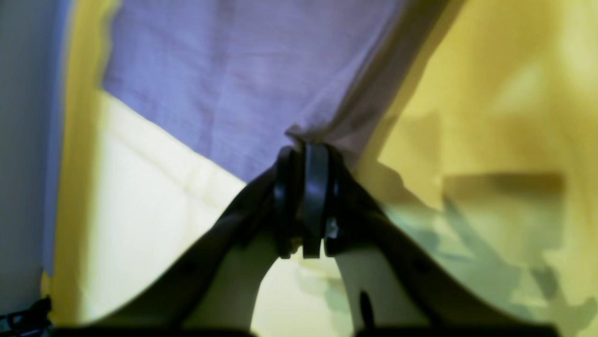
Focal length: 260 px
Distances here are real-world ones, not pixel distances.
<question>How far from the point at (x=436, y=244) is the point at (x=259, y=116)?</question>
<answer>Around 14.0 cm.</answer>
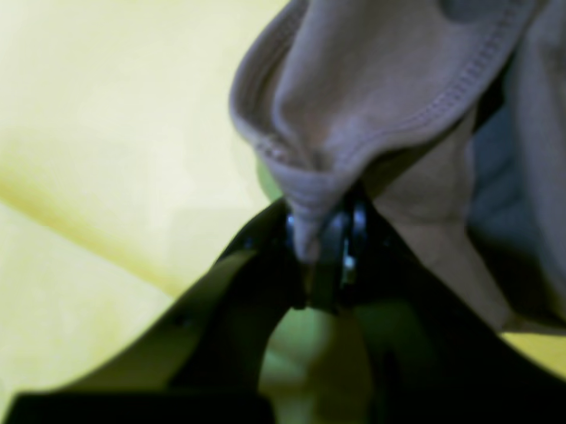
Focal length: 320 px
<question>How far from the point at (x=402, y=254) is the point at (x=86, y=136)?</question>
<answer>Around 12.3 cm.</answer>
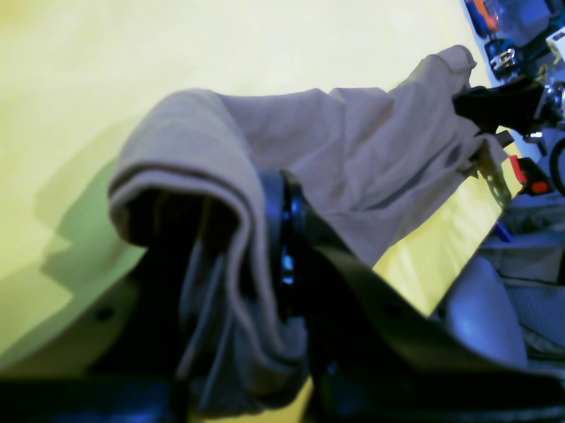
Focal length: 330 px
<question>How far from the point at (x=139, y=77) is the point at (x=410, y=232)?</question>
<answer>Around 23.4 cm.</answer>
